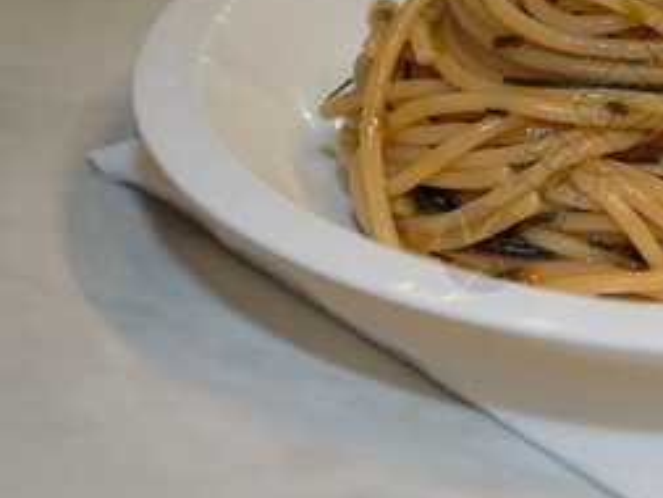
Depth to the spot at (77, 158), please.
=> Around 0.476 meters.
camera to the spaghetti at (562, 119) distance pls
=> Around 0.423 meters.
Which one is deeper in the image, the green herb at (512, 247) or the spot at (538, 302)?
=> The green herb at (512, 247).
